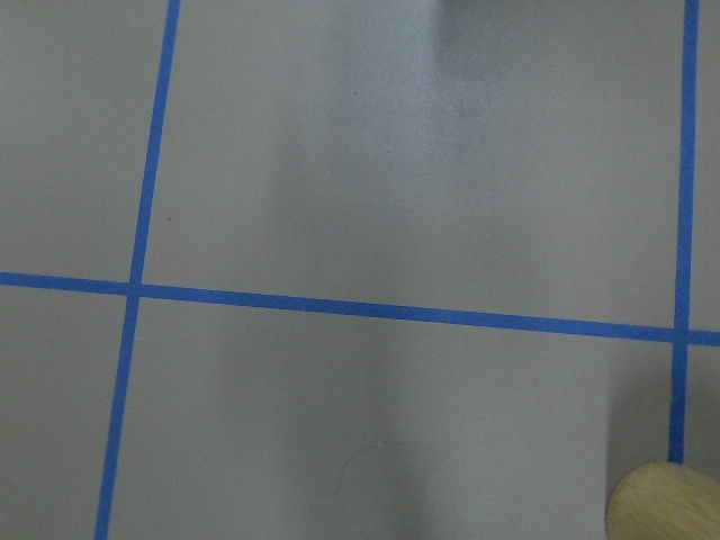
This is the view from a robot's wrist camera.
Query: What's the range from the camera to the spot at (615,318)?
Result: 14.4 inches
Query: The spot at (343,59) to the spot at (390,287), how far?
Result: 7.1 inches
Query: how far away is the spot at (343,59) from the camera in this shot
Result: 15.8 inches
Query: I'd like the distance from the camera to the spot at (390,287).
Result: 15.0 inches
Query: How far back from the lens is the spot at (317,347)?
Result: 15.1 inches
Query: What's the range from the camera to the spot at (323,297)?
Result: 15.2 inches
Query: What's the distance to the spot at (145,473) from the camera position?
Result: 15.1 inches
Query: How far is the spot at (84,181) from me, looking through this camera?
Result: 16.2 inches
